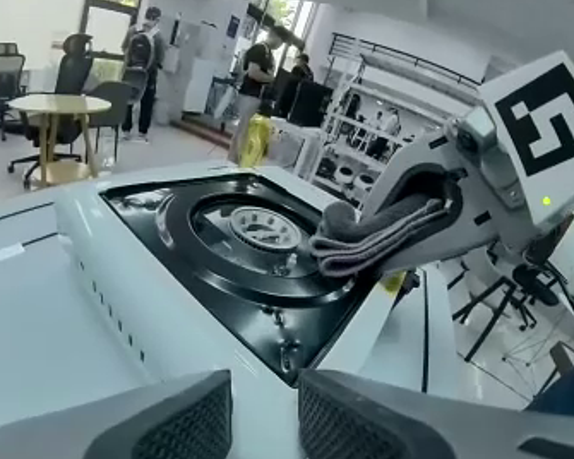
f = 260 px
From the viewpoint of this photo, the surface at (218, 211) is 211 mm away.
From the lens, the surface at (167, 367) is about 109 mm away.
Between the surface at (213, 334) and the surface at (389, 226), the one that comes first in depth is the surface at (213, 334).
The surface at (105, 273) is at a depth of 126 mm.
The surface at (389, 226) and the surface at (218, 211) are 141 mm apart.
